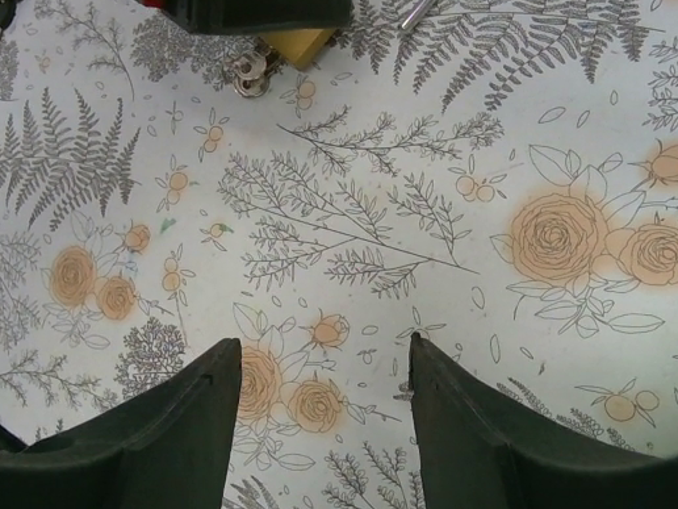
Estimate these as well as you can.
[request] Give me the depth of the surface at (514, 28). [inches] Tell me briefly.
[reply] Approximately 10.1in.
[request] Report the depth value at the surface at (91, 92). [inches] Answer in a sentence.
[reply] The camera is 13.7in from the surface at (91, 92).
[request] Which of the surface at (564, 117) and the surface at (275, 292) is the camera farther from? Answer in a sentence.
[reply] The surface at (275, 292) is further away.
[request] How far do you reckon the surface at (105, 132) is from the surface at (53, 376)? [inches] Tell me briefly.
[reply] Straight line: 6.4in.
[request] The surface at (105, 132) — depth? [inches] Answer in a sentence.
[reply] I'd say 13.3in.
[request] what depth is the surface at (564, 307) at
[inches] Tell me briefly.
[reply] 9.0in from the camera.
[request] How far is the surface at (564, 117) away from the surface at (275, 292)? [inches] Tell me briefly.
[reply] About 6.5in, straight-line.
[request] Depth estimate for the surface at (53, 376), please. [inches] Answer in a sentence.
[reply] The surface at (53, 376) sits about 12.8in away.
